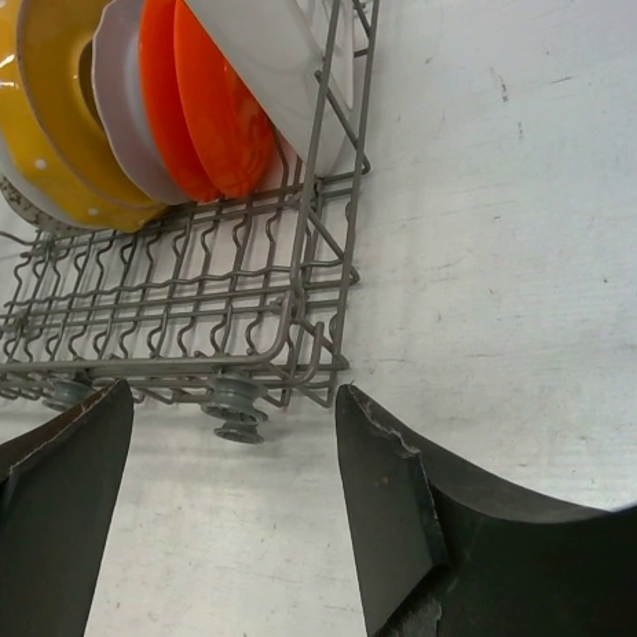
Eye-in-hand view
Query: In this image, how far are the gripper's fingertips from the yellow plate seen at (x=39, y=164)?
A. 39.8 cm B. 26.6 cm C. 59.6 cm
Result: B
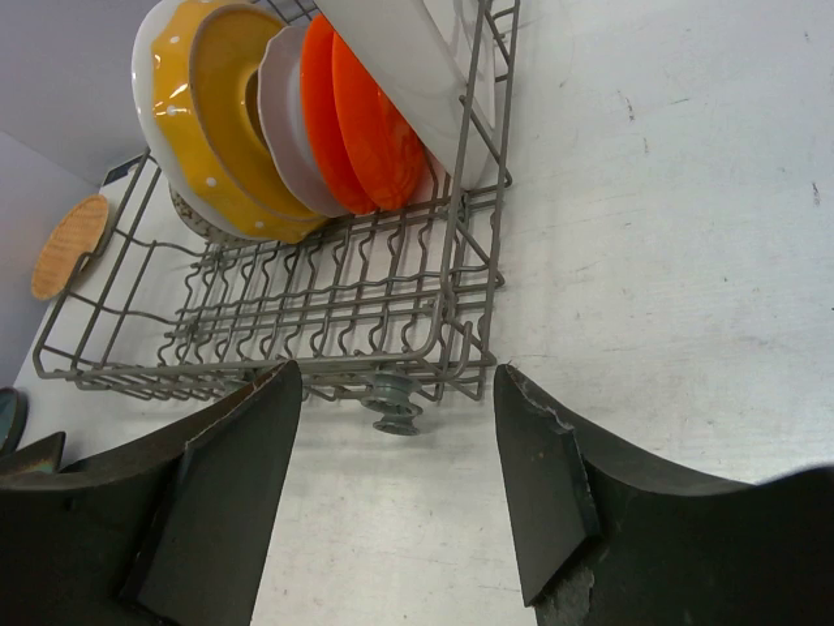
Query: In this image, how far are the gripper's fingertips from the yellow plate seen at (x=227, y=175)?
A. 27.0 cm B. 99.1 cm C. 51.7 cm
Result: A
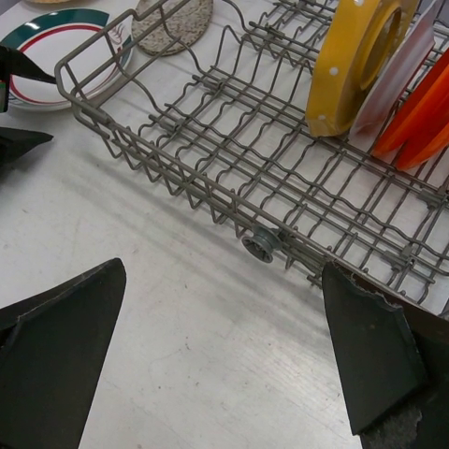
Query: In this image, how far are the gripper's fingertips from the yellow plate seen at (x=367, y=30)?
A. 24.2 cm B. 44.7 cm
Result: A
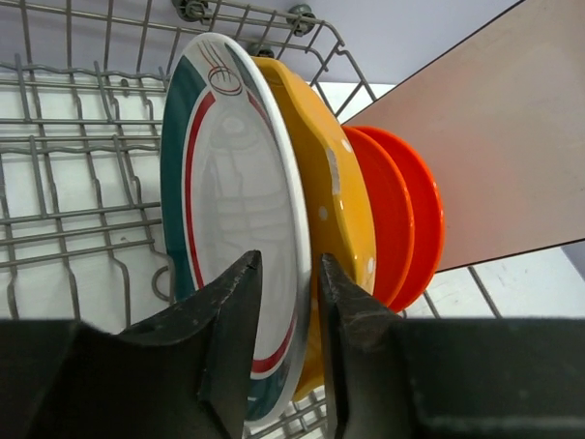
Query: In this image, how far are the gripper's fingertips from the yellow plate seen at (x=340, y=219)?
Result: 2.6 cm
